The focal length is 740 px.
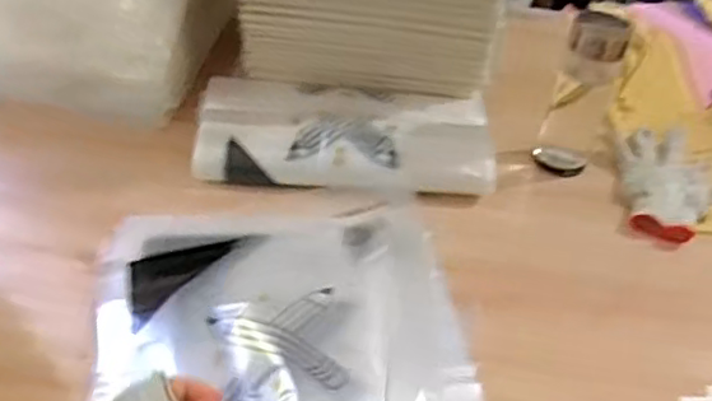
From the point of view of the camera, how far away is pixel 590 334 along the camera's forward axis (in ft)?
2.566

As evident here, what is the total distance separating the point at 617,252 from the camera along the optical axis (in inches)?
32.74

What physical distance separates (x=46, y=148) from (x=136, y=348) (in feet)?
1.352

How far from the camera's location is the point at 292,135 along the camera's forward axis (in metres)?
0.860

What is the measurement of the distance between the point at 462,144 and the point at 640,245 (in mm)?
228

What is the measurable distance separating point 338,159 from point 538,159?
0.878 feet

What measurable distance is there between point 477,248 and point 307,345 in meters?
0.294

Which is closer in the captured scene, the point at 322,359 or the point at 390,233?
the point at 322,359

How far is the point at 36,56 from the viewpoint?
87.5 centimetres

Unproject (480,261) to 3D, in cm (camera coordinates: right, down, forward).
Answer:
(13.9, 6.8, 82.2)

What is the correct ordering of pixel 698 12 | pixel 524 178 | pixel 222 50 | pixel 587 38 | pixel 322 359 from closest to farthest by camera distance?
pixel 322 359 < pixel 587 38 < pixel 524 178 < pixel 222 50 < pixel 698 12

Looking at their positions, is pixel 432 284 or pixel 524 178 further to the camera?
pixel 524 178

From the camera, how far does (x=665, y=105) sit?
1.040 m

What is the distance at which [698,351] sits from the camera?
77.3cm

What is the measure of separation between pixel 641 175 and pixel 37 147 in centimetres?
74.9

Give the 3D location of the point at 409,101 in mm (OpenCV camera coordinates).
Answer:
(67, -125, 933)

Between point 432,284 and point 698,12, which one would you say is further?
point 698,12

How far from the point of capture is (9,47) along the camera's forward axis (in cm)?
86.6

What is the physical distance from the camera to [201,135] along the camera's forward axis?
83.6 centimetres

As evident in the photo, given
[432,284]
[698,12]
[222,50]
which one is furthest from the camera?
[698,12]

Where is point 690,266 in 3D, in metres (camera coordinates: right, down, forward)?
(0.370, 0.073, 0.819)

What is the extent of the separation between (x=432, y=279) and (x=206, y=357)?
0.218 m

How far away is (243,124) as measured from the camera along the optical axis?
33.71 inches
